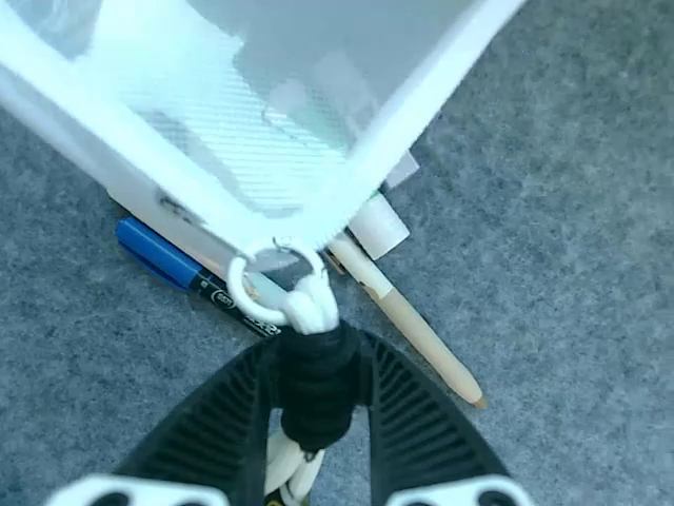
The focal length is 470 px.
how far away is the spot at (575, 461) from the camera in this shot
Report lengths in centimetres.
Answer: 21.8 cm.
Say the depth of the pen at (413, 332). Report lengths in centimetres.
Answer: 20.7 cm.
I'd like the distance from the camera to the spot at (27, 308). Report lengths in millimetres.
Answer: 212 mm.
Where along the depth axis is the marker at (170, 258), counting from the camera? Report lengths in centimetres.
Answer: 20.4 cm.
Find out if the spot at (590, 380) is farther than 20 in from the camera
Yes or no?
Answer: No.
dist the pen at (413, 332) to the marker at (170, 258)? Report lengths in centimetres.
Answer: 11.0 cm.
